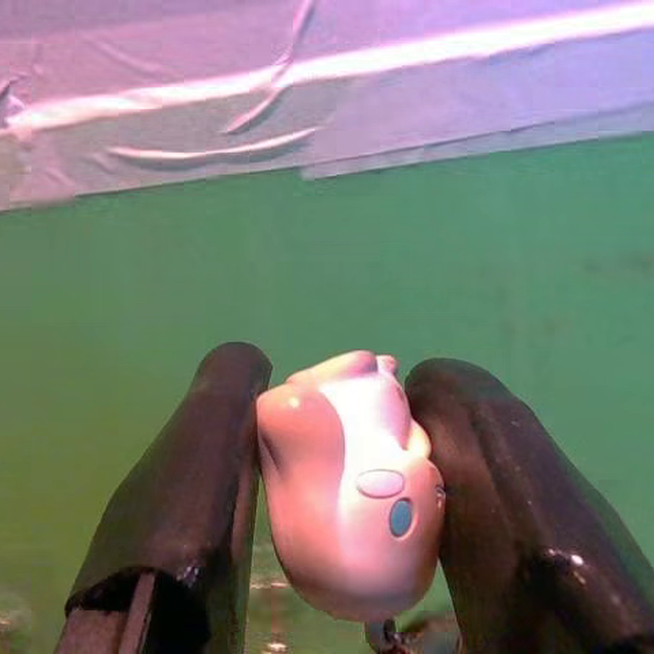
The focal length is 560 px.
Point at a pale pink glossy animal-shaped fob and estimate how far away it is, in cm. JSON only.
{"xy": [348, 510], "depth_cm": 7.0}
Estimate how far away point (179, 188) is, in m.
0.158
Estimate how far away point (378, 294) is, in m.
0.163
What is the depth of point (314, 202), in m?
0.158
